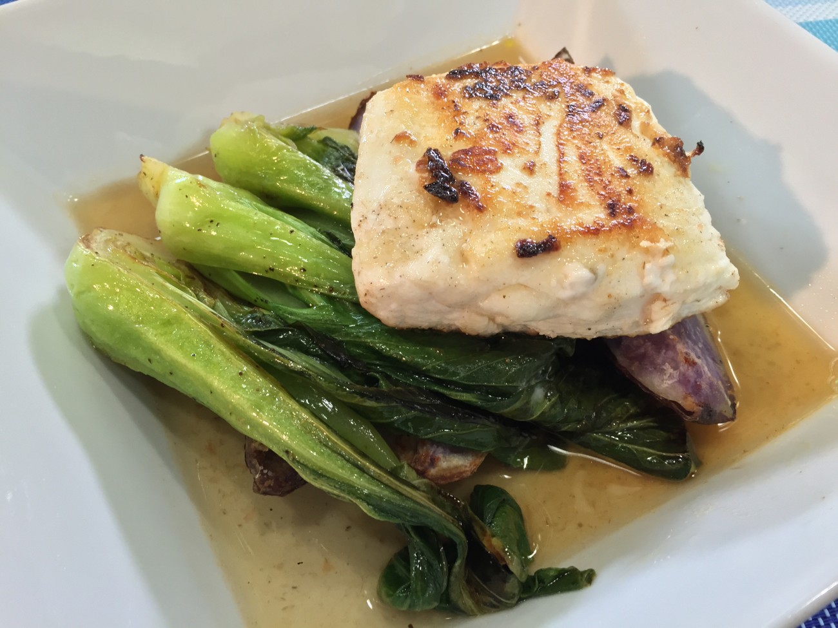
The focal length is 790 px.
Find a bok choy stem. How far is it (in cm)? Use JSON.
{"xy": [262, 410], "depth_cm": 17.3}
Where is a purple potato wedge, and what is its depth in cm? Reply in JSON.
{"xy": [681, 370], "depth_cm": 18.7}
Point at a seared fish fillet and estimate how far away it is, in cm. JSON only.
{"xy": [530, 207], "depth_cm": 16.1}
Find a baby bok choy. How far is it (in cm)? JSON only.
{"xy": [408, 357], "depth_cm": 17.8}
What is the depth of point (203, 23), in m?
0.226
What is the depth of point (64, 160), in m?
0.217
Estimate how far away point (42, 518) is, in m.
0.150
